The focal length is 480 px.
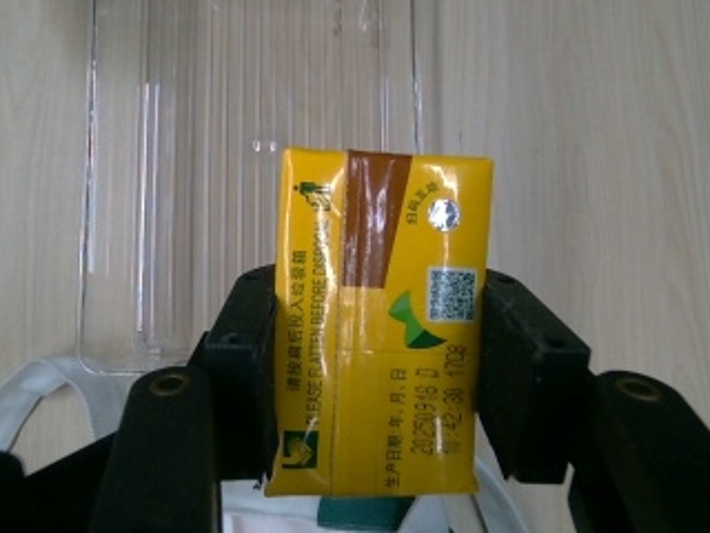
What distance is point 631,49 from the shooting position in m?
0.344

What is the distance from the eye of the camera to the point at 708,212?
1.115 feet

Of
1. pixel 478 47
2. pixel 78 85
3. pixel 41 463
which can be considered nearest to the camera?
pixel 41 463

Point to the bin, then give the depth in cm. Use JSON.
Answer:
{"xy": [123, 223], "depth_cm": 28.2}

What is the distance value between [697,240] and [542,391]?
1.104ft

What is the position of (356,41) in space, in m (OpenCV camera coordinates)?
(0.000, -0.147, 0.315)

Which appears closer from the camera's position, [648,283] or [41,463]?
[41,463]

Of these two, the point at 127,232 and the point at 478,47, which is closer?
the point at 127,232

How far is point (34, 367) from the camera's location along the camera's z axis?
247 millimetres

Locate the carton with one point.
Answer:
[378,323]

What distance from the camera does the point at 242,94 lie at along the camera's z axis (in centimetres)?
30.1

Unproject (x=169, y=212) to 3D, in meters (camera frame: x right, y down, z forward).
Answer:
(-0.113, -0.033, 0.287)

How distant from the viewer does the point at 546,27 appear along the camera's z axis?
1.102 ft

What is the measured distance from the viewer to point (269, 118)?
0.989 feet

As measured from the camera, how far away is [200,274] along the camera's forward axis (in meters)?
0.286

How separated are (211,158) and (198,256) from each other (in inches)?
2.41

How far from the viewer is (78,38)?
0.946ft

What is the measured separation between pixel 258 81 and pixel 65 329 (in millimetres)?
192

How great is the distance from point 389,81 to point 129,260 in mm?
199
